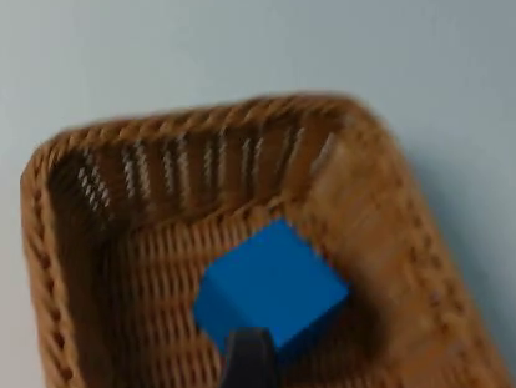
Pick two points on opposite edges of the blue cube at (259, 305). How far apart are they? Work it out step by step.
True size ≈ 6.9 cm
Edges: (217, 346), (315, 253)
Apparent size = √((315 - 217)² + (346 - 253)²) = 135 px
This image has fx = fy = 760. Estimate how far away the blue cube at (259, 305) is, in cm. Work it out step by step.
Distance from the camera = focal length × true size / apparent size = 760 × 6.9 / 135 = 38.8 cm
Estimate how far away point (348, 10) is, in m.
0.559
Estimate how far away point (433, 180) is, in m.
0.485
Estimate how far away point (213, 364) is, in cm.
39.0
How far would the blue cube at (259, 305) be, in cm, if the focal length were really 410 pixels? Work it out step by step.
Distance from the camera = focal length × true size / apparent size = 410 × 6.9 / 135 = 21.0 cm
